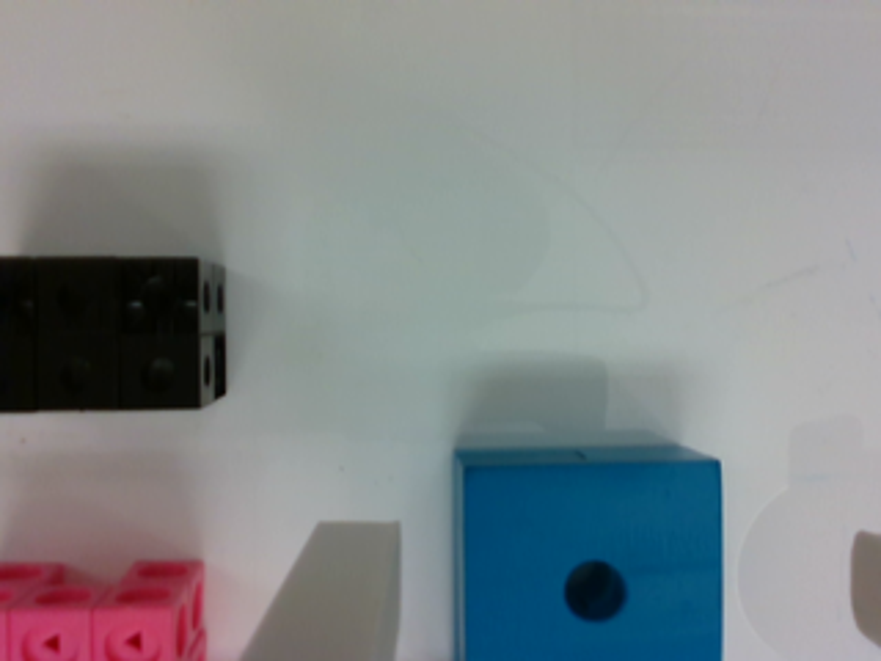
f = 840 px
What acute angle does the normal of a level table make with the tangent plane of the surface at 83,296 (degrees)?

~89 deg

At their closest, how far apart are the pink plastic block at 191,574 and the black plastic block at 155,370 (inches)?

~1.9 inches

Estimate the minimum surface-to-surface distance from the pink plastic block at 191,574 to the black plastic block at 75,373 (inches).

~2.0 inches

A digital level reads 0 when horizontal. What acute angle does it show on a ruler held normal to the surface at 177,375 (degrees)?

~84 deg

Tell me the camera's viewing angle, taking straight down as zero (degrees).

~5 deg

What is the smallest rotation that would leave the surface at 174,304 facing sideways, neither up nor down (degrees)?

~81 deg

